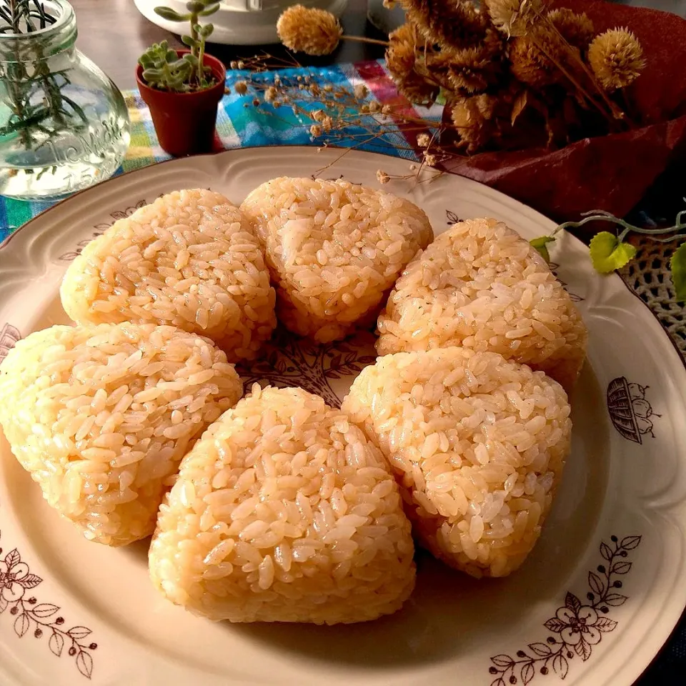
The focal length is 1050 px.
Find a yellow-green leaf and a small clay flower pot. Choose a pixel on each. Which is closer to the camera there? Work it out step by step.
Yellow-green leaf: at (609, 252), depth ≈ 43.7 cm
Small clay flower pot: at (184, 111), depth ≈ 48.9 cm
Comparison: 43.7 < 48.9
Closer to the camera: yellow-green leaf
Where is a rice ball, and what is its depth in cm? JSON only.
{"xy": [284, 519], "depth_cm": 33.7}
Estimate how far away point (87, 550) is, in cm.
36.5
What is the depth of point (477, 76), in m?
0.46
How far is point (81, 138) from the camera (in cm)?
47.8
